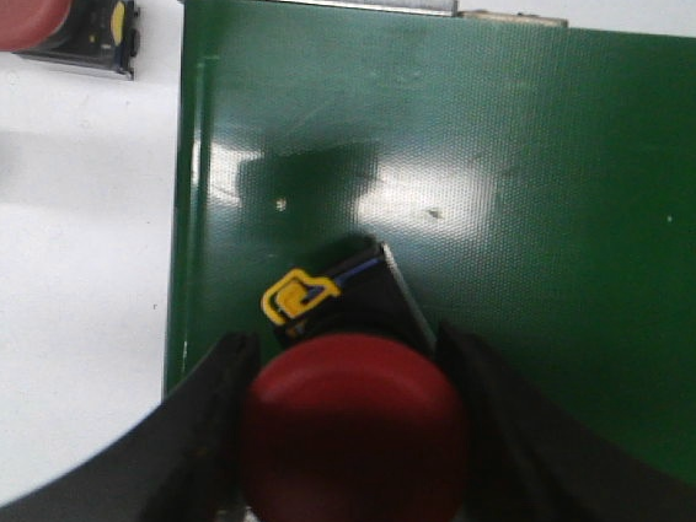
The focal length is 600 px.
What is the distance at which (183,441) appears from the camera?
0.262 ft

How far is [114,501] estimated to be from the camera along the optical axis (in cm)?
6.5

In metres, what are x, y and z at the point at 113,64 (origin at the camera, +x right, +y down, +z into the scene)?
(-0.083, -0.070, 0.211)

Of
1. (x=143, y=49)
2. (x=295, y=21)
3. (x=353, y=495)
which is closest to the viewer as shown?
(x=353, y=495)

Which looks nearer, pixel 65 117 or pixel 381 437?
pixel 381 437

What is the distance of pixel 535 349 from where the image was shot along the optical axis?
0.607ft

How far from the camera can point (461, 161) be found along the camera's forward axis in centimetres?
17.7

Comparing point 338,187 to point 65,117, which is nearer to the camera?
point 338,187

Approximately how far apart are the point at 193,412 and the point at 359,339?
3.0 centimetres

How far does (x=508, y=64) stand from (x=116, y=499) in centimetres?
15.3

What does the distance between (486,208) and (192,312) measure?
0.304ft

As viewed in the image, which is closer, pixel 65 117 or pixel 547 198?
pixel 547 198

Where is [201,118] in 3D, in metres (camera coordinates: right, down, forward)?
(-0.043, -0.041, 0.174)

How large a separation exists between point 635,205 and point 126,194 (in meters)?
0.185

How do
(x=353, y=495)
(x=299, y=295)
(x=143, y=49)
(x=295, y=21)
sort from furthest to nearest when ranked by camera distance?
(x=143, y=49), (x=295, y=21), (x=299, y=295), (x=353, y=495)

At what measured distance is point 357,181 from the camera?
0.580 ft

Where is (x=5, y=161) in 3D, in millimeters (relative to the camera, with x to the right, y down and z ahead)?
(-136, -40, 239)

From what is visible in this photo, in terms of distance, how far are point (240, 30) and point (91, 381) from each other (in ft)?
0.523

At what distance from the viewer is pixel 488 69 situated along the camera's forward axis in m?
0.174

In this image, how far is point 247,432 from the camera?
0.101 metres

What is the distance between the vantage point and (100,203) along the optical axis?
24.2 centimetres

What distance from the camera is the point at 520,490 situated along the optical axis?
0.081 metres
